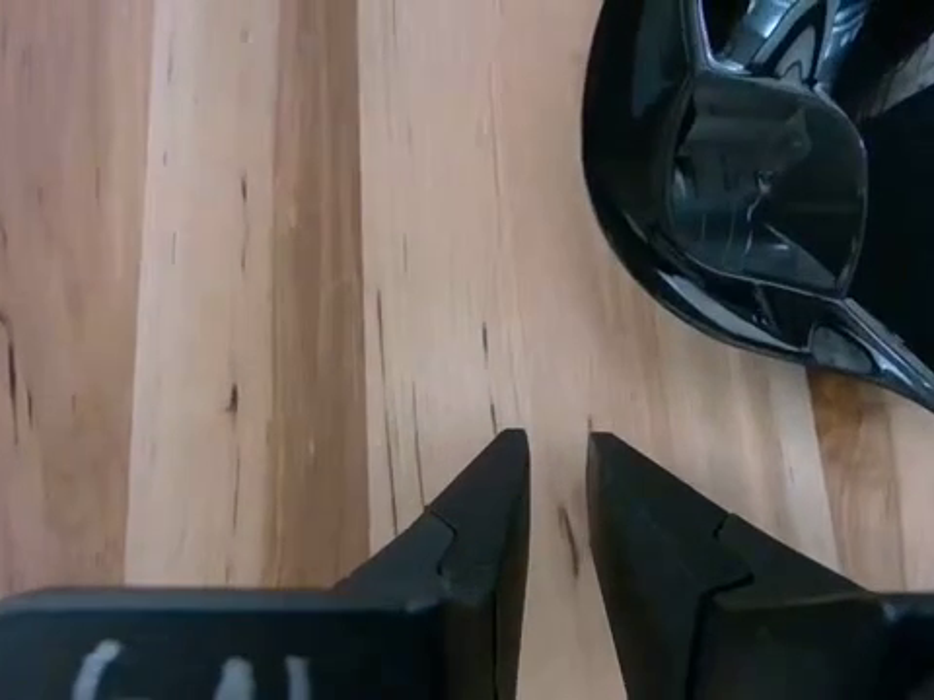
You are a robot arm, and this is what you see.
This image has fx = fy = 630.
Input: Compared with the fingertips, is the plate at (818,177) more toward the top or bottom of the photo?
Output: top
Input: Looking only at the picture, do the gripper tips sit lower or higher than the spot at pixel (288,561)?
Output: higher
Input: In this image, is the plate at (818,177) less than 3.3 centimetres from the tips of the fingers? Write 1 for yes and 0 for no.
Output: 0
